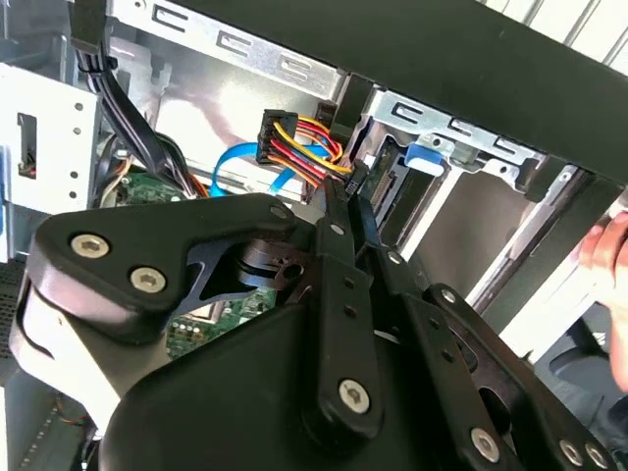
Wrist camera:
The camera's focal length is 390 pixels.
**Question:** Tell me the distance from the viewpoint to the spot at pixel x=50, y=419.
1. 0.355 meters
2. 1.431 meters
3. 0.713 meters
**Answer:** 1.

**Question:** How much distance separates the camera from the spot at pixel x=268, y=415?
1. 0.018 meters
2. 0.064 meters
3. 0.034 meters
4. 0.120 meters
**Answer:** 2.

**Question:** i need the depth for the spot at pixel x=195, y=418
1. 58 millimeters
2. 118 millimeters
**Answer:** 1.

